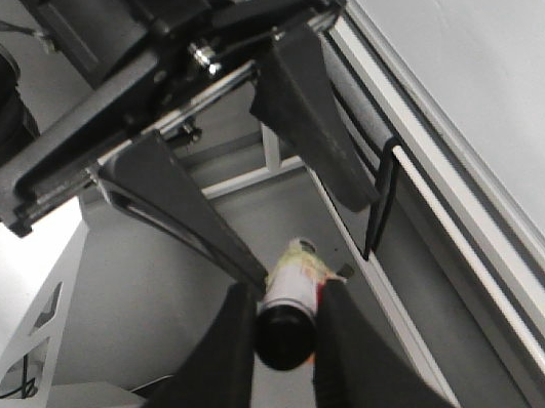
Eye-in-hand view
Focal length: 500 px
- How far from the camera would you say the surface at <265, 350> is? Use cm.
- 10.5 centimeters.
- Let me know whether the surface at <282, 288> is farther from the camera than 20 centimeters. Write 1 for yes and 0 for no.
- 0
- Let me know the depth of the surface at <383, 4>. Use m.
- 0.428 meters.
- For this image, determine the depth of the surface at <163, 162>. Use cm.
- 16.8 centimeters.
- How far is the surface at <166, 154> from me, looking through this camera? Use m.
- 0.168 meters.
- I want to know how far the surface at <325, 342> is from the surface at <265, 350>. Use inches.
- 0.7 inches.
